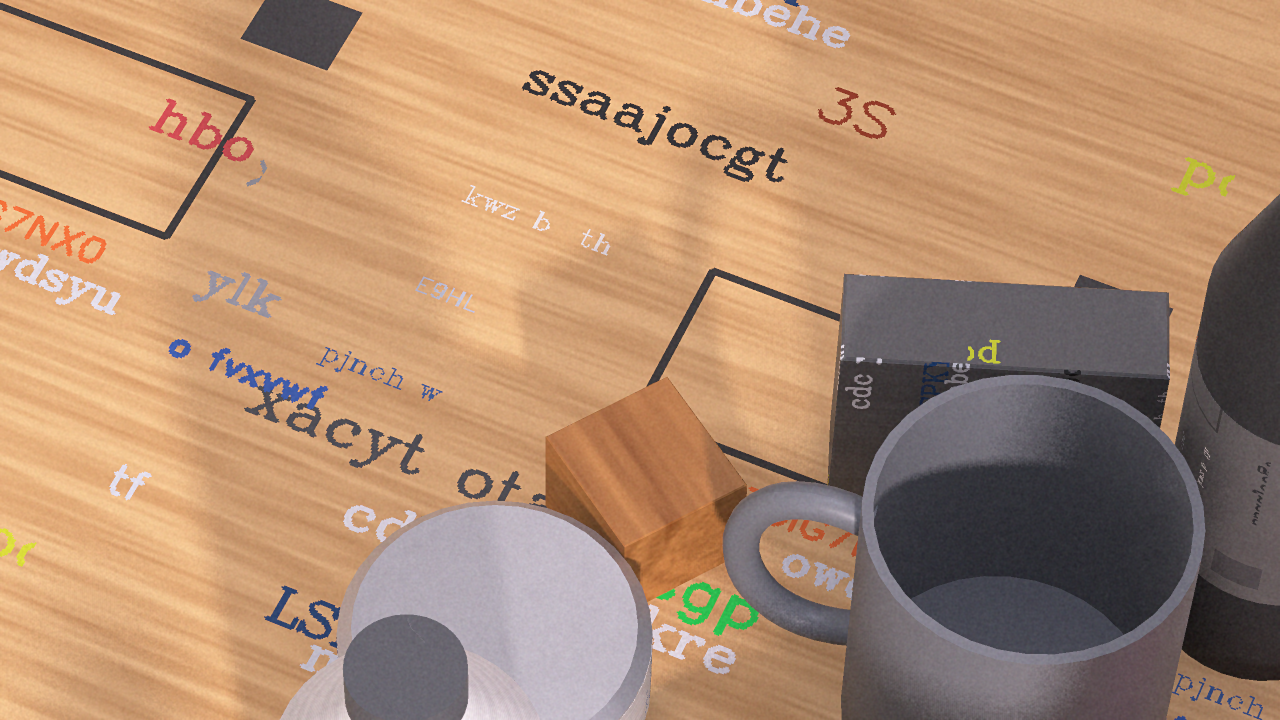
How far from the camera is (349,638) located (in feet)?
4.119

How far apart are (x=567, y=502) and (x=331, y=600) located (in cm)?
7.1

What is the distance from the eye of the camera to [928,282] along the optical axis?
50.20 inches

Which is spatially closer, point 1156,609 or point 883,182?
point 1156,609

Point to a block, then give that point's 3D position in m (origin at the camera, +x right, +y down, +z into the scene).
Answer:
[646,485], at (0.002, 0.034, 1.283)

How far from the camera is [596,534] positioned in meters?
1.278

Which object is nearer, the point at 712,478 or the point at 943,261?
the point at 712,478

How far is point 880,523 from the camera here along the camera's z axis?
1.241 metres

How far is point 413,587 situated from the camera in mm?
1264

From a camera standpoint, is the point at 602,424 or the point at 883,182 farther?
the point at 883,182

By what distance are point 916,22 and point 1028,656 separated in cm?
30.0

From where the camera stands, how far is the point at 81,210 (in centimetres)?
137.6

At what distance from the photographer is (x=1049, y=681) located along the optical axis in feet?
3.892

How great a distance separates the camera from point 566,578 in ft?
4.155

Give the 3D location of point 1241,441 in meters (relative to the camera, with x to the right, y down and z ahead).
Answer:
(0.155, 0.021, 1.207)

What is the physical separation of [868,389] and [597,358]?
0.108 m

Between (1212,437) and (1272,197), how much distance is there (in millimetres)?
187

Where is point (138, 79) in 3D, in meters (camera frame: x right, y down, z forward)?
(-0.150, -0.084, 1.404)
